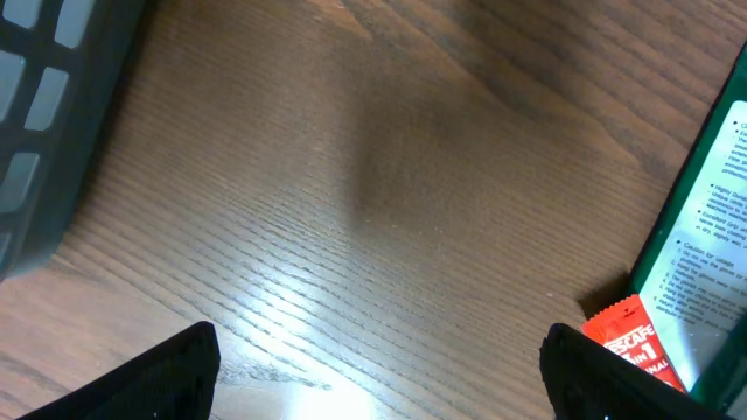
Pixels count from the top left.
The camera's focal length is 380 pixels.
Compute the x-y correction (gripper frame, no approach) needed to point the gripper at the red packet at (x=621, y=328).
125 millimeters right, 65 millimeters down.
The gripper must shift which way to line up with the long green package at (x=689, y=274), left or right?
Right.
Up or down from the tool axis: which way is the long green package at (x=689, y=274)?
Down.
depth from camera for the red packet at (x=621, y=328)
190 millimeters.
